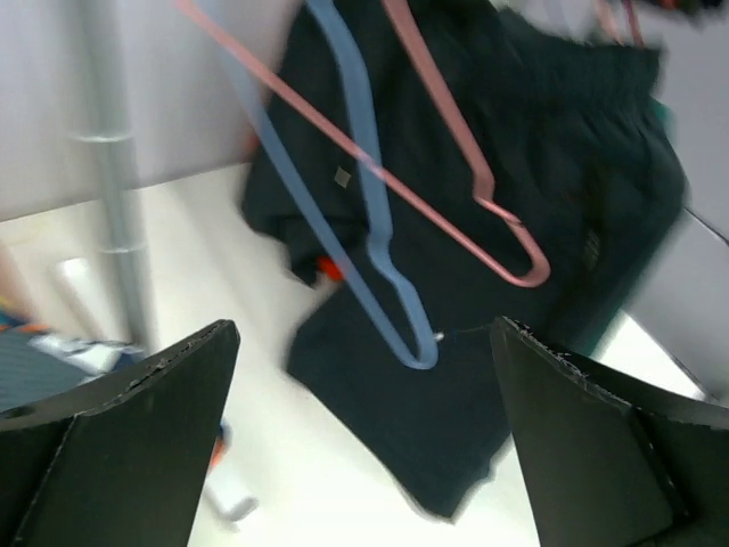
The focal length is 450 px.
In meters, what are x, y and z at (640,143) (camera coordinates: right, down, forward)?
(0.179, -0.086, 0.281)

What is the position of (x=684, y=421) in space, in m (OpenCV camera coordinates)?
(0.048, 0.022, 0.064)

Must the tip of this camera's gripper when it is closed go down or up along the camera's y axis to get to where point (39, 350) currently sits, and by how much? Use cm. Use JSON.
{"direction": "down", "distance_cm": 3.3}

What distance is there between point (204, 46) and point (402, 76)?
0.287 m

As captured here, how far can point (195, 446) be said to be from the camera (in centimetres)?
11.3

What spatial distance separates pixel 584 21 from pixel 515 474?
2.314ft

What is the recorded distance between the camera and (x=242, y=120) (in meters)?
0.647

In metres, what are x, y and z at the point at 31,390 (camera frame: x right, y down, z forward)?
(-0.211, 0.072, 0.278)

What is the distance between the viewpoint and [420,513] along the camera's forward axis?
465mm

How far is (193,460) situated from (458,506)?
16.26 inches

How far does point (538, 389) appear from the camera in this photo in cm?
11.0

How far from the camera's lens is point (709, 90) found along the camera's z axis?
616mm

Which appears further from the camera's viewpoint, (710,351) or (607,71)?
(710,351)

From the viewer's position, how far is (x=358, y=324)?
1.592ft

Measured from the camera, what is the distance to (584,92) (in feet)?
0.939

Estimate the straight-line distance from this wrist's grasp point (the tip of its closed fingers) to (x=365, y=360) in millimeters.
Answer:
341

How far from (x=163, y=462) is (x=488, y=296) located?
335mm

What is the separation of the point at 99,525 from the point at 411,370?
39.9cm

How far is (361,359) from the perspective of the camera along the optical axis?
48.4cm

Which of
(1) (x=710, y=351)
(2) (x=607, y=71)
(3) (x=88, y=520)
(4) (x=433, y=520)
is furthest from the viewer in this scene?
(1) (x=710, y=351)

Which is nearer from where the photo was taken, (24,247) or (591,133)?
(591,133)

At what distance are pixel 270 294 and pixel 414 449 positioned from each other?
0.253 m

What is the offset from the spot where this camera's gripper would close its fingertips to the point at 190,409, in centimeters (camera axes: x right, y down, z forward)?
(-4.2, 1.6, -3.9)

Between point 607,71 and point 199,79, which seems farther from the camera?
point 199,79

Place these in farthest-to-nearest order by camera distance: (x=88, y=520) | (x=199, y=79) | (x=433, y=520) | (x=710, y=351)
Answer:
(x=710, y=351) > (x=199, y=79) > (x=433, y=520) > (x=88, y=520)

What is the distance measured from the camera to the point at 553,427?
10.1 centimetres

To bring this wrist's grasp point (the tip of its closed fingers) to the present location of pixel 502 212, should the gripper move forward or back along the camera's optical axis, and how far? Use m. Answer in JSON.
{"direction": "forward", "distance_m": 0.202}
